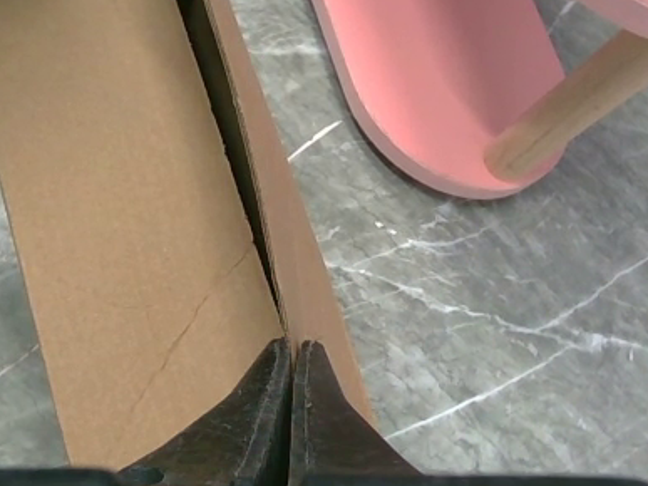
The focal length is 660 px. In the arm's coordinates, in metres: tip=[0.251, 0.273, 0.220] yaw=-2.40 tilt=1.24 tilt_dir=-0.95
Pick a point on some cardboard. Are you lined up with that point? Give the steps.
Cardboard: pixel (134, 161)
Where the gripper would land if lowered straight down: (180, 443)
Gap right in the image ≈ -0.039 m
Gap up in the image ≈ 0.058 m
Image right, in the arm's axes = (cos(yaw), sin(yaw)) = (cos(-2.40), sin(-2.40)) = (-0.737, -0.675)
Image up, in the arm's axes = (-sin(yaw), cos(yaw)) = (0.675, -0.737)
Move = gap right × image right + gap up × image up = -0.039 × (-0.737, -0.675) + 0.058 × (0.675, -0.737) = (0.068, -0.016) m
Goal = tip + move = (0.251, 0.273) + (0.068, -0.016) = (0.319, 0.257) m
Distance to move = √(0.068² + (-0.016)²) = 0.070 m
Lined up (within 0.02 m)? 0.070 ≥ 0.02, so no
